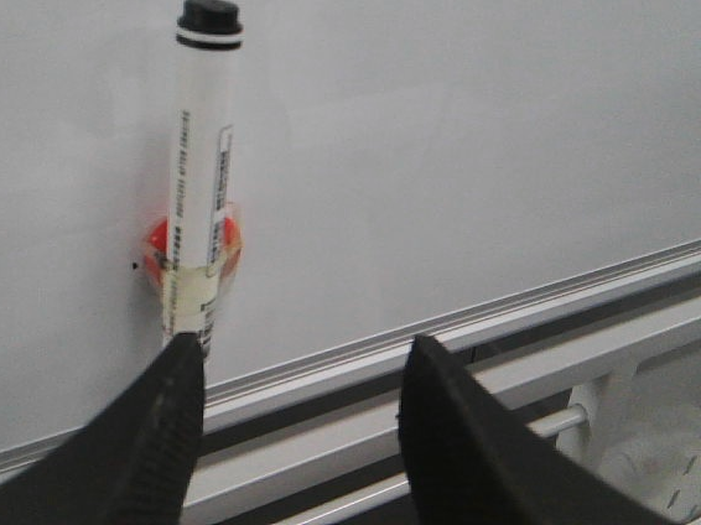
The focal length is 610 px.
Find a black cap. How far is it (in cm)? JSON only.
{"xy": [207, 16], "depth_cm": 14.1}
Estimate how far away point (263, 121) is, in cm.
17.9
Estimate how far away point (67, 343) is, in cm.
19.0
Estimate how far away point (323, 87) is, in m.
0.182
